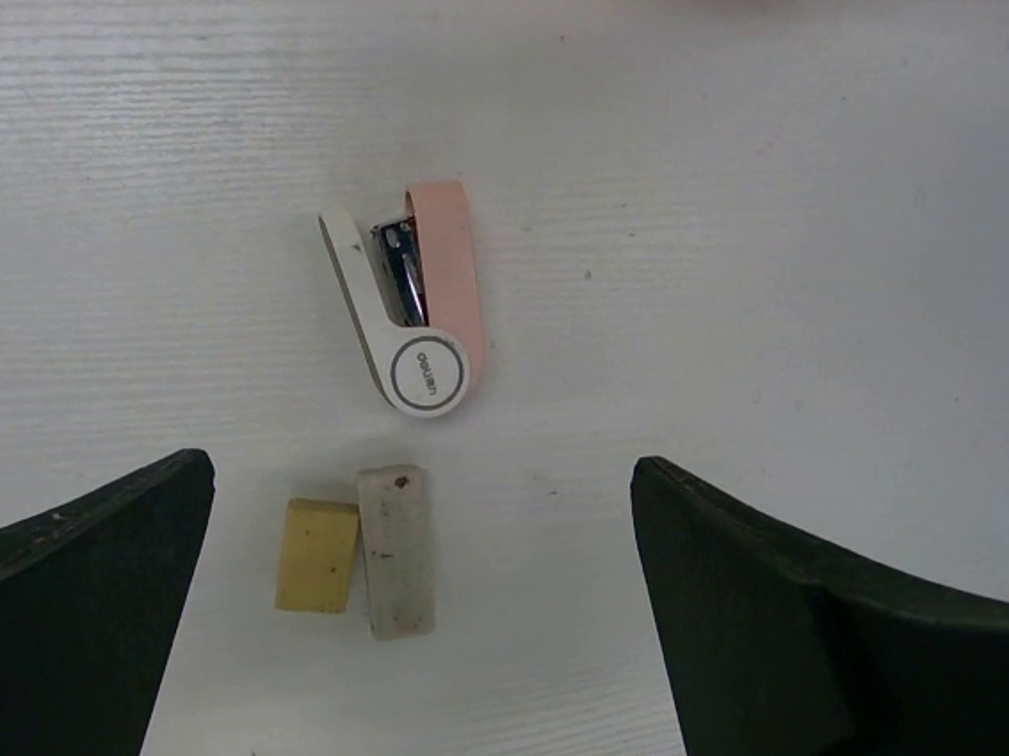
Input: how long the small pink stapler is? Use inches. Digits only.
Output: 2
Input: Is the small pink stapler small enough across to fit a 3 in opening? Yes or no?
Output: yes
Input: Tell me the distance from the camera to the yellow-tan eraser located at (321, 529). Use inches. Digits only.
Output: 8
Input: How far does the camera sit from the small pink stapler? Use inches. Digits only.
Output: 8
Input: Quick one: is the yellow-tan eraser located at (321, 529) under 0.4 in wide? Yes or no?
Output: no
